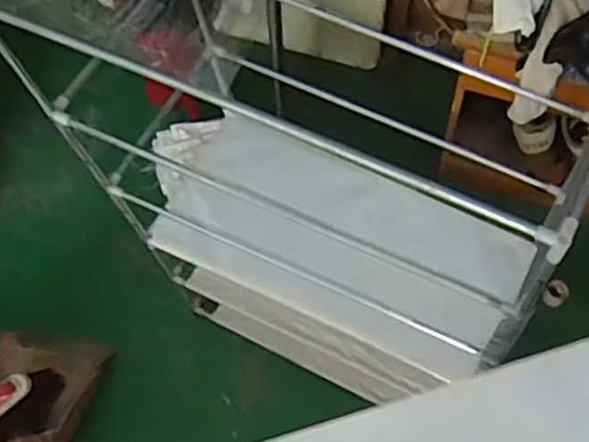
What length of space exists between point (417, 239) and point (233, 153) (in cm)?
37.6

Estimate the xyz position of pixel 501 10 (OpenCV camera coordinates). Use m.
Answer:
(0.337, -0.339, 1.091)

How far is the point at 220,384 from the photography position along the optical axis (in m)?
1.717

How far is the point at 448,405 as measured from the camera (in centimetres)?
54.7

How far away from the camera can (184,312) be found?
68.33 inches

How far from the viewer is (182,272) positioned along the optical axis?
51.40 inches

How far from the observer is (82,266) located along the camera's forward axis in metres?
1.663

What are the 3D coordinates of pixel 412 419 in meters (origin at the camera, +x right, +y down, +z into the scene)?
(0.098, 0.166, 0.545)

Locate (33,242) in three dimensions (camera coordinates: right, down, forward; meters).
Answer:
(-0.585, 0.056, 1.650)

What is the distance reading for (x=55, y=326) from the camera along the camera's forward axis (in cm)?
159.3

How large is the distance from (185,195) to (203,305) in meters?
0.353

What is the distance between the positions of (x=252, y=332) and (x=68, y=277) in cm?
48.4

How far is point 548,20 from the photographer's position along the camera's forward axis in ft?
3.455

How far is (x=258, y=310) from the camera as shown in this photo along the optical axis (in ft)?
4.239

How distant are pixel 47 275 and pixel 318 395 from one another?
0.676 meters

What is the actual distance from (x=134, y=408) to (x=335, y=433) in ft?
3.636

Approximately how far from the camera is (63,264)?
1.651 metres
